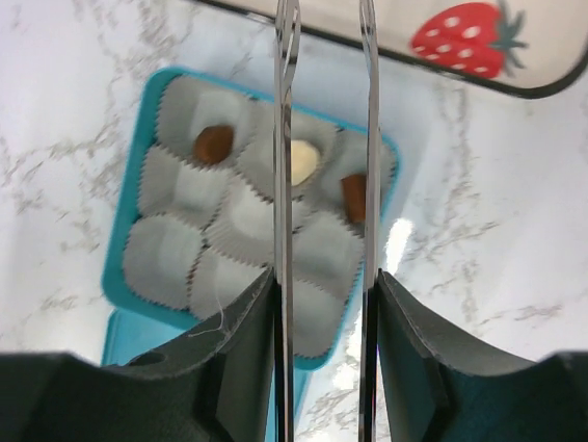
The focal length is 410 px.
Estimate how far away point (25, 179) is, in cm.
35.1
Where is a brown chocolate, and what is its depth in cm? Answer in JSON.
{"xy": [213, 145], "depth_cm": 30.6}
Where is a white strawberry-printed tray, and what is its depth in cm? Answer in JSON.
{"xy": [517, 34], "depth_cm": 30.1}
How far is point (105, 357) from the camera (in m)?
0.369
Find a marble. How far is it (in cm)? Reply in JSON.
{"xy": [525, 227], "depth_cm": 33.1}
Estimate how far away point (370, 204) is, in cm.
30.8
